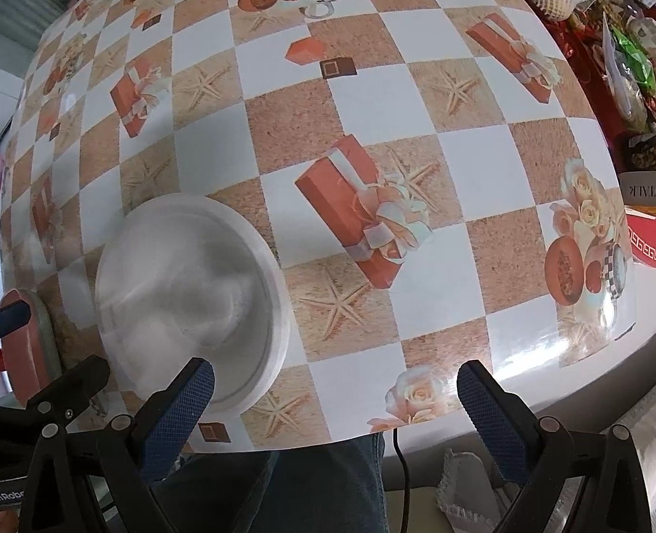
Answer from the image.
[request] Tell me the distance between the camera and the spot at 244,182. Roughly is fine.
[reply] Around 186 mm
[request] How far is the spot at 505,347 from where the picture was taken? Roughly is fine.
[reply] Around 172 mm
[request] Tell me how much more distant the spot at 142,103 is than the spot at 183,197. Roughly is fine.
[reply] Around 54 mm
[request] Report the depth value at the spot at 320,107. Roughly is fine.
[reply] Around 181 mm
